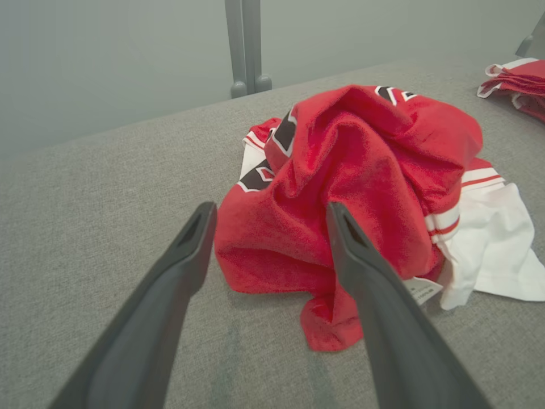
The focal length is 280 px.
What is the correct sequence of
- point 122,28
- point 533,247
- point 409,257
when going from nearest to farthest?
point 409,257, point 533,247, point 122,28

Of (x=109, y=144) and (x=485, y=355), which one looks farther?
(x=109, y=144)

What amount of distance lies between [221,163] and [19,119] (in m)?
0.511

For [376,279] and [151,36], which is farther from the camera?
[151,36]

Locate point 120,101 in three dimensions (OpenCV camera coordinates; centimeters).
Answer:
(-32.3, -21.9, 56.5)

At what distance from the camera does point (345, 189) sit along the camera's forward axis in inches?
5.51

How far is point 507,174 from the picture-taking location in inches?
10.78

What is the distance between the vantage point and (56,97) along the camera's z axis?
1.660ft

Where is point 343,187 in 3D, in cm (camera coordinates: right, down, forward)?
(3.5, -0.9, 13.9)

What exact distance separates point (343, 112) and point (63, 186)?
0.273 metres

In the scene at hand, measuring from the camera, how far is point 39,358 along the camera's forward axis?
166 mm

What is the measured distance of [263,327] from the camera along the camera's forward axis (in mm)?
182

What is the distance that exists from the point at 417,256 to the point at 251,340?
0.365 ft

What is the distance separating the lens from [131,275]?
0.201 meters

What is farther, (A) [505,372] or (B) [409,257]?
(A) [505,372]

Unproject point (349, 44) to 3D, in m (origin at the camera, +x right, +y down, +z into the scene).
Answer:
(0.202, -0.421, 0.718)

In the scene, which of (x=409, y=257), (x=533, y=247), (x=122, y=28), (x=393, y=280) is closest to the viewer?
(x=393, y=280)

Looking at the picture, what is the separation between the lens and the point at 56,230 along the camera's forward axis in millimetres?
225

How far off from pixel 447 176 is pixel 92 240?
0.256 metres

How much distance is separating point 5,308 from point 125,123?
51.1 centimetres

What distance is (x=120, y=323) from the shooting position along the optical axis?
6.0cm

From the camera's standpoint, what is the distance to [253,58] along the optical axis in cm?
63.1

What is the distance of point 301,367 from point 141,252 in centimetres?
14.1
